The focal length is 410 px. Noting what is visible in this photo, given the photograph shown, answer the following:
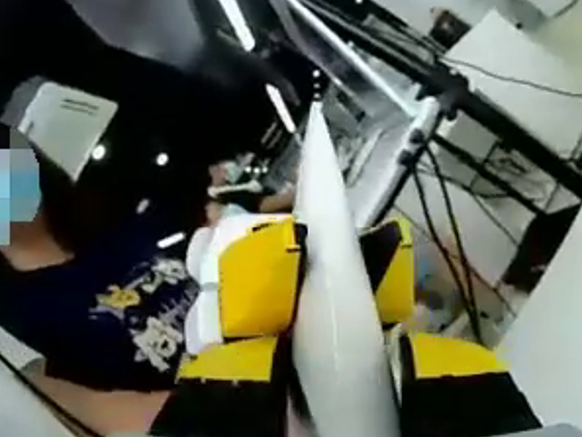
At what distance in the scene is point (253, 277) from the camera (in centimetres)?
11.1

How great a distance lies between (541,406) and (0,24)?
262.4 cm

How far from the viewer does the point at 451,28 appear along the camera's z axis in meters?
4.07

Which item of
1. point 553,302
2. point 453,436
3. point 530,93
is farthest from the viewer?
point 530,93

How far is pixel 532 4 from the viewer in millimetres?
3071

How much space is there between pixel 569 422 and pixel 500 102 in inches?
69.28

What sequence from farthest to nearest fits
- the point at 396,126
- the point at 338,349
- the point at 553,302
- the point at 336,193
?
the point at 396,126, the point at 553,302, the point at 336,193, the point at 338,349

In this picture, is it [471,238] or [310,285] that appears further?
[471,238]

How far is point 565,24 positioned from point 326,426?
3.67 metres

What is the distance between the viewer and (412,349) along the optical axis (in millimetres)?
96

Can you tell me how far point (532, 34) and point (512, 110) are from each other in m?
2.53

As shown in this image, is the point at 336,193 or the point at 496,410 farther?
the point at 336,193

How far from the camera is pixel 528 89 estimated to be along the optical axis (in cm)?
162.8

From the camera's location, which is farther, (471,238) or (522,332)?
(471,238)

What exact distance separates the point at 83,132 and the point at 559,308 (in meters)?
2.99

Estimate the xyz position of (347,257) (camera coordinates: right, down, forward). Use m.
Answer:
(0.015, 0.011, 0.113)

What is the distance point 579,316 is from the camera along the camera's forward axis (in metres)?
0.27

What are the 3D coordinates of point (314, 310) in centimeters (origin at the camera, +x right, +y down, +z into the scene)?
(0.6, 2.4, 10.6)

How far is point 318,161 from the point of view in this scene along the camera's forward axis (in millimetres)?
131

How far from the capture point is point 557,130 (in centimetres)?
165.0

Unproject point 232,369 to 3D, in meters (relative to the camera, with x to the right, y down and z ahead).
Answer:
(-0.014, 0.035, 0.091)

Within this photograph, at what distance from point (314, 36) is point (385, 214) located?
0.23 meters

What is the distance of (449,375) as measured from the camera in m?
0.09
